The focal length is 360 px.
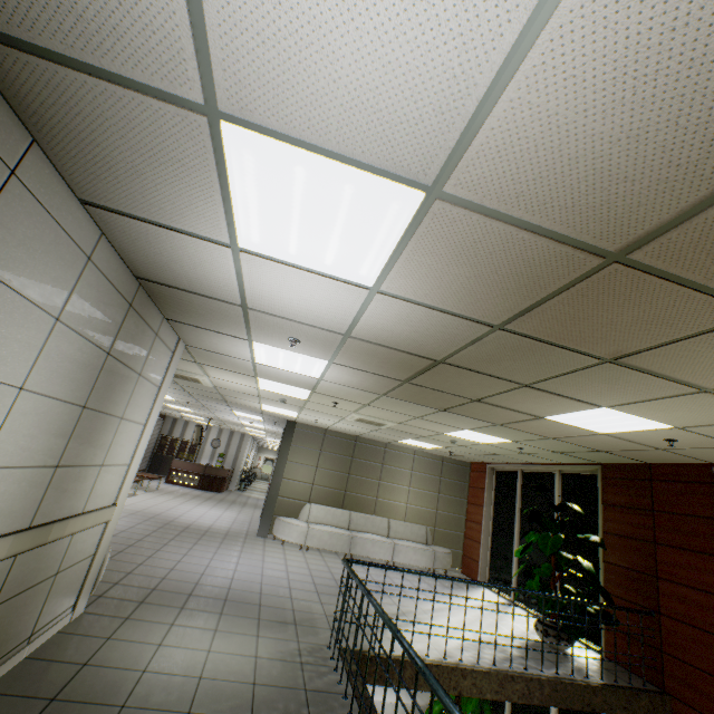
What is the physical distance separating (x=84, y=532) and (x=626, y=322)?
5.10 meters

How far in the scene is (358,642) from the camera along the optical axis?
4750mm

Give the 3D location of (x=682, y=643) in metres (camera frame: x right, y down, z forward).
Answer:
(4.74, 4.17, 5.20)

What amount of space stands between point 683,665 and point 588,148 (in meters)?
7.50

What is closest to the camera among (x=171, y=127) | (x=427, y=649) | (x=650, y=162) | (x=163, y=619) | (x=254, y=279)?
(x=650, y=162)

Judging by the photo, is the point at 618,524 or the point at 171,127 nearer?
the point at 171,127

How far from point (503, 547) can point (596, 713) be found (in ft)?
11.6

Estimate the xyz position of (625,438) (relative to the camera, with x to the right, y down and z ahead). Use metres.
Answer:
(3.82, 1.17, 5.08)

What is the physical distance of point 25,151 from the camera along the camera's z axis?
1830 millimetres

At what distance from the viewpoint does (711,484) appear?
5.36 m

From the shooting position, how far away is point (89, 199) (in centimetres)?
223

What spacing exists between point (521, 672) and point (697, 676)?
2462mm

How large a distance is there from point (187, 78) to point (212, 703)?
14.3 feet

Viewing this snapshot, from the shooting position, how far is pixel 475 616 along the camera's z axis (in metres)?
6.92

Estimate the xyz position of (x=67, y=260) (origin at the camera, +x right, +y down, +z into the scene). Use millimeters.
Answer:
(-1899, -633, 2342)

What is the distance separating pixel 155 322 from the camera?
3.96 meters

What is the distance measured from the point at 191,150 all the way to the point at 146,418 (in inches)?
148

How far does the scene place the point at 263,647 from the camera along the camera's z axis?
409cm

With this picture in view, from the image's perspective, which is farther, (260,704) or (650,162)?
(260,704)

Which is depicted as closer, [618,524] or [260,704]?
[260,704]

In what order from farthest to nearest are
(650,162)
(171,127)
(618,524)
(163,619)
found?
1. (618,524)
2. (163,619)
3. (171,127)
4. (650,162)

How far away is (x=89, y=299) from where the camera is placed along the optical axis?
269 centimetres

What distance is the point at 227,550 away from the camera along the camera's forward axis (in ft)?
25.6
